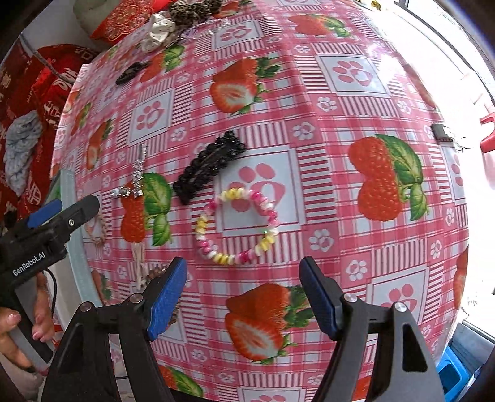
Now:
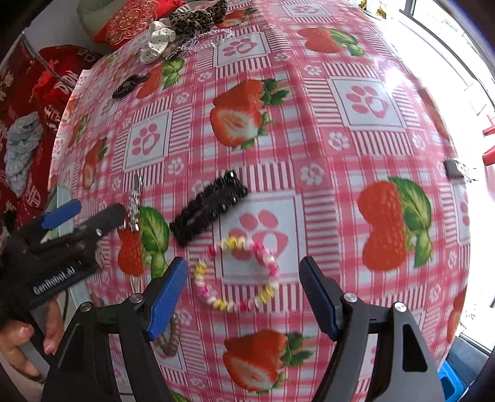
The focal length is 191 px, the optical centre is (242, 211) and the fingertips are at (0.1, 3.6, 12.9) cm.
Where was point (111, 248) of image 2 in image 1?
[113, 219]
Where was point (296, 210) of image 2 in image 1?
[291, 162]
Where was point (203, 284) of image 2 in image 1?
[204, 238]
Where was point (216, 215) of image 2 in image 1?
[216, 171]
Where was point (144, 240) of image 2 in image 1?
[147, 205]
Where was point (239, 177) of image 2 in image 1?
[237, 136]
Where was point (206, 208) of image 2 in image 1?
[207, 166]
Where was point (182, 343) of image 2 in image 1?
[183, 309]
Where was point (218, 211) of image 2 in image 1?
[217, 168]
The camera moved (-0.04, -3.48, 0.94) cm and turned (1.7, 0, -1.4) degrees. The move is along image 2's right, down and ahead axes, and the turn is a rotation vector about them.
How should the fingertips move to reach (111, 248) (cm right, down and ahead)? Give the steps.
Same point in image 1: (113, 219)
Lens distortion: too large to triangulate
Depth ≈ 19.5 cm
Right of the camera ≈ -16.6 cm
Down from the camera ≈ 4.7 cm
From the fingertips = (right, down, depth) - fingertips = (-16.6, 4.7, 19.5) - (0.1, 3.6, 12.9) = (-16.7, 1.1, 6.6) cm
Between the fingers? no
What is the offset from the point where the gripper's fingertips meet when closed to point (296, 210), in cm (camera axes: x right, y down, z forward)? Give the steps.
Same point in image 1: (291, 162)
Lens distortion: small
With the camera's turn undone = (291, 162) rotated by (-1.7, 0, 1.4) degrees = (292, 169)
Disparity in y = 169 - 210 = -41 px
Pixels from centre = 169 - 211 = -42 px
Depth = (focal length · move down - pixels from centre · move ahead) / disparity = (191 · (-3.48) - (-42) · 0.94) / (-41) = (-664.68 - (-39.48)) / (-41) = -625.2 / (-41) = 15.2 cm
Right of the camera ≈ 4.5 cm
Down from the camera ≈ -0.1 cm
From the fingertips = (right, down, depth) - fingertips = (4.5, -0.1, 15.2) - (0.1, 3.6, 12.9) = (4.4, -3.7, 2.3) cm
Between the fingers? no
